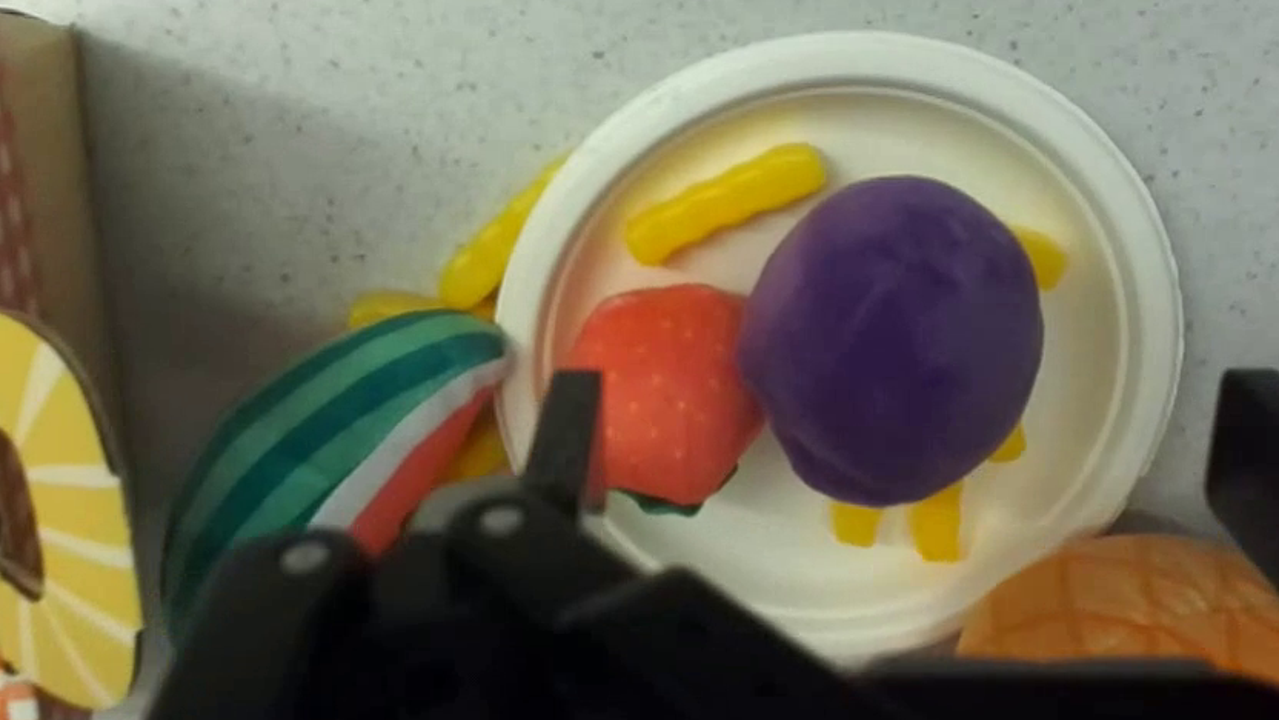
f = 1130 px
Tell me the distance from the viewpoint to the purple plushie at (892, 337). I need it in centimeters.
Somewhere near 21.5 cm.
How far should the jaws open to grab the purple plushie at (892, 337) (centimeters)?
Close to 6.2 cm.
